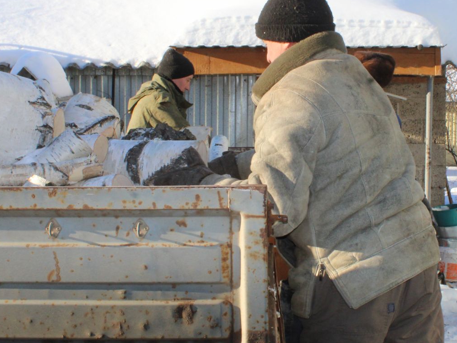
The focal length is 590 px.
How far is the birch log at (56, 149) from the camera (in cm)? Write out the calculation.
Edges: (14, 163), (92, 149)
Real span ~ 40.4 cm
Span in pixels = sqrt((92 - 14)**2 + (163 - 149)**2) = 79 px
Distance = focal length * real span / span in pixels = 590 * 40.4 / 79 = 301.7 cm
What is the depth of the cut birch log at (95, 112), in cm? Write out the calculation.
Edges: (64, 115), (119, 115)
Real span ~ 37.1 cm
Span in pixels = 119 - 64 = 55 px
Distance = focal length * real span / span in pixels = 590 * 37.1 / 55 = 398.0 cm
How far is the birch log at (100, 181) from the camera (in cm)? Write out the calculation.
Edges: (74, 183), (133, 182)
Real span ~ 26.5 cm
Span in pixels = sqrt((133 - 74)**2 + (183 - 182)**2) = 59 px
Distance = focal length * real span / span in pixels = 590 * 26.5 / 59 = 265.0 cm
